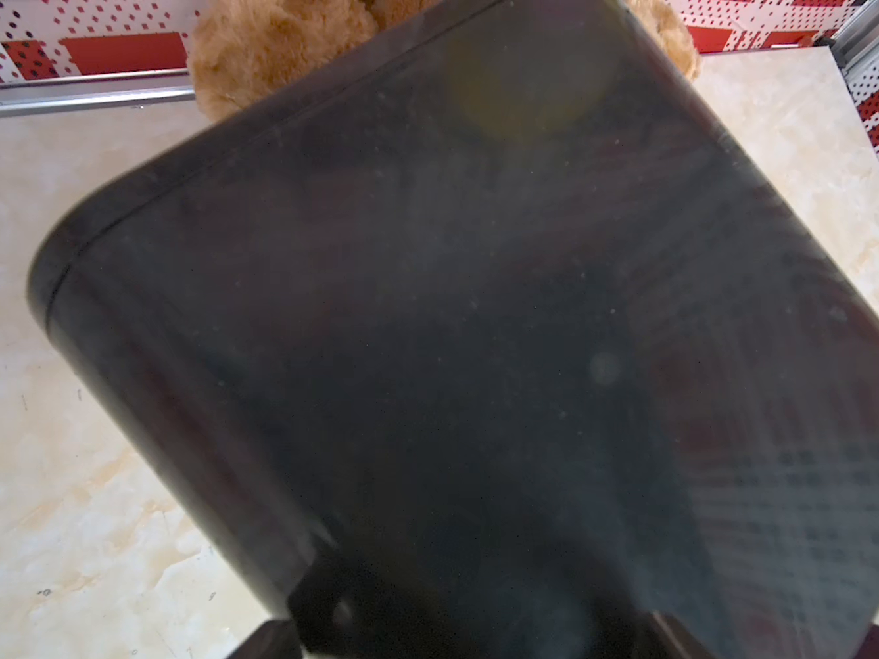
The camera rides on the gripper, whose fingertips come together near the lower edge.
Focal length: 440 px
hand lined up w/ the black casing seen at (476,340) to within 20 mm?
no
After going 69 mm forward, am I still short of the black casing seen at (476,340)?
no
